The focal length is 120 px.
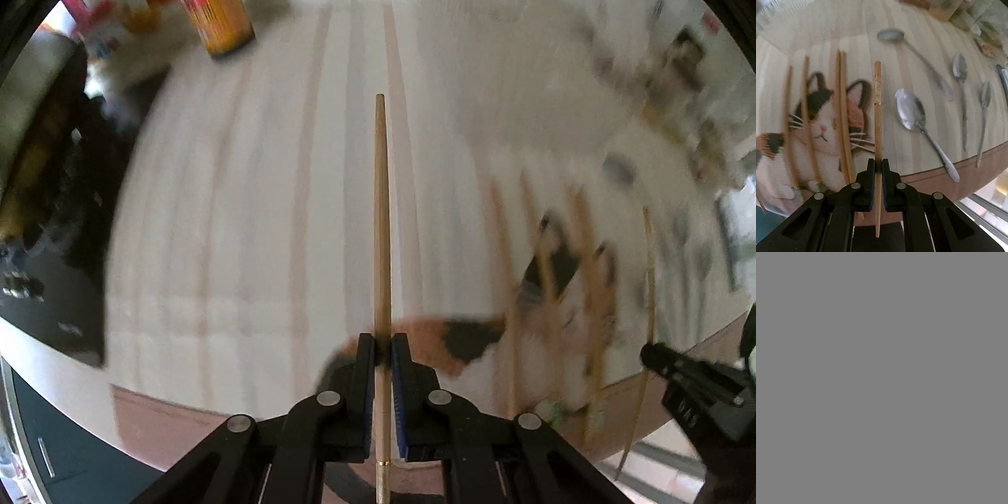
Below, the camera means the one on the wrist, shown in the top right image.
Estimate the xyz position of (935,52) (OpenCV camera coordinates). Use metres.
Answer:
(0.081, -0.110, 0.141)

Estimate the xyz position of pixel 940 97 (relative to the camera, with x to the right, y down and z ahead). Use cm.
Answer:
(7.4, -3.7, 13.6)

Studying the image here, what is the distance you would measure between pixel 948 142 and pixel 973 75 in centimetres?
12.8

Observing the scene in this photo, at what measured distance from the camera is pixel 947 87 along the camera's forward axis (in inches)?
5.44

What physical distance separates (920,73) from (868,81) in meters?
0.065

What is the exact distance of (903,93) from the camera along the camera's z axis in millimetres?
133

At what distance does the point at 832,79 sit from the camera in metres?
0.128

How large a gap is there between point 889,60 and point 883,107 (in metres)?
0.063

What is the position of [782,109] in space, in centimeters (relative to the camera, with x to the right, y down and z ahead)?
(-13.4, -2.4, 12.0)

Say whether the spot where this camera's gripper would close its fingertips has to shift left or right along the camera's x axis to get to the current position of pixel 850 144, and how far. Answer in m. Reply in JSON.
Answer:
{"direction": "left", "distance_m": 0.031}

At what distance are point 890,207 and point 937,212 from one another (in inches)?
1.11

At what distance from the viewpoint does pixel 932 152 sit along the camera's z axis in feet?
0.431

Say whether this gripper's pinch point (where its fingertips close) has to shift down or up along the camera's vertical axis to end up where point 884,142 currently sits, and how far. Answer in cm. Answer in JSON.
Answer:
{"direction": "up", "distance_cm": 2.5}

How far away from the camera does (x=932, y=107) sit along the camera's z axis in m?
0.135

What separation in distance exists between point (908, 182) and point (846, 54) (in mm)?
178

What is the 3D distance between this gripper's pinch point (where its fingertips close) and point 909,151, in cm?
3.7

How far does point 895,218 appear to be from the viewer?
12.3 centimetres

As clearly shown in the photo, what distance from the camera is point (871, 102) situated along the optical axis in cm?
12.9

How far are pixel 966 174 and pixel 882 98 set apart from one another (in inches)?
6.38

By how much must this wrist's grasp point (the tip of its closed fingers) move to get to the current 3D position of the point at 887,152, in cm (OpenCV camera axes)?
(0.9, -1.4, 0.0)

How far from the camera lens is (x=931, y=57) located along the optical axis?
14.0 cm

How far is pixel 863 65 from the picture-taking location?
5.18 inches
